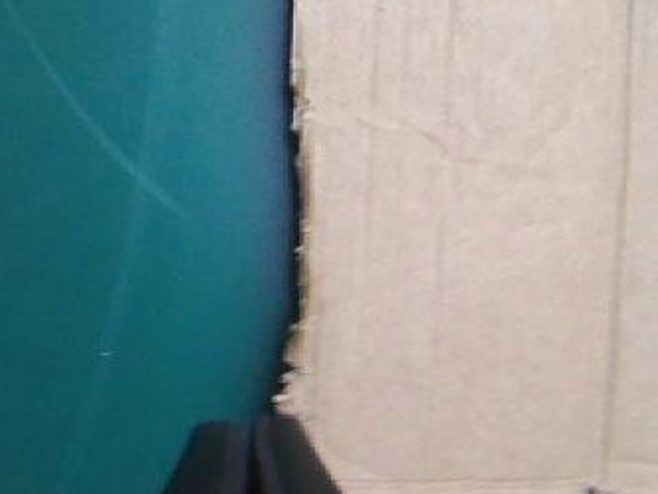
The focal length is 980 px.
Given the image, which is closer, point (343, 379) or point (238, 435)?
point (238, 435)

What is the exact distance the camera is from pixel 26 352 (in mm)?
285

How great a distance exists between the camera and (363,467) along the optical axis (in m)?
0.291

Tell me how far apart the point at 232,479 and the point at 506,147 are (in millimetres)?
209

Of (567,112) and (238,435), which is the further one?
(567,112)

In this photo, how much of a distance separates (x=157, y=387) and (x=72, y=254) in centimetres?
4.7

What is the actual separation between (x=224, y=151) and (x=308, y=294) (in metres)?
0.049

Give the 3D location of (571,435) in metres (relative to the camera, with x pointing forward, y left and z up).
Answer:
(0.295, -0.070, -0.055)

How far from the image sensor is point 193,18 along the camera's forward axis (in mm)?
287

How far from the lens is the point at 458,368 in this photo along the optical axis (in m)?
0.292

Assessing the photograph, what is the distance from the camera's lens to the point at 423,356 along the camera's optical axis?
0.291m

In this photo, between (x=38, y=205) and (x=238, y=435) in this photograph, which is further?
(x=38, y=205)

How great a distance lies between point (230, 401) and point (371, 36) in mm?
115

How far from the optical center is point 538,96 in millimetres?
292

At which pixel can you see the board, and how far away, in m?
(504, 203), 0.292 m

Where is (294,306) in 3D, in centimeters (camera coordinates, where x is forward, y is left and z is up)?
(29.0, 1.0, -1.8)

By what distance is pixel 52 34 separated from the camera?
0.936 feet

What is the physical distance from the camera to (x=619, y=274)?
295 mm
